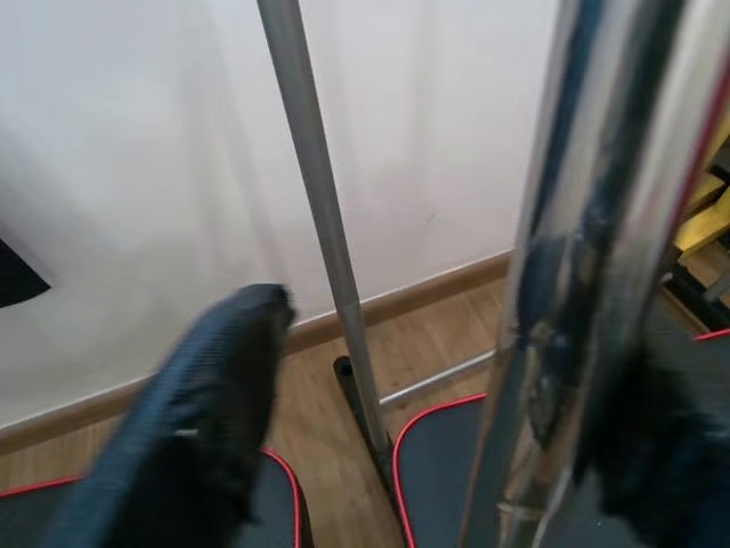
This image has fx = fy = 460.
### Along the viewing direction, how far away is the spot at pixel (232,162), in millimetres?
439 mm.

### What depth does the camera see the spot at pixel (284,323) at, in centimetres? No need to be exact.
9 cm.

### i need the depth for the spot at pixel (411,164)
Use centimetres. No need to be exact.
53 cm.

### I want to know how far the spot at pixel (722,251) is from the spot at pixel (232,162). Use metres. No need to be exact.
0.96 m.

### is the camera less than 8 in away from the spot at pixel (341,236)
No.

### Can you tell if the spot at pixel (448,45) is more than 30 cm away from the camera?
Yes.

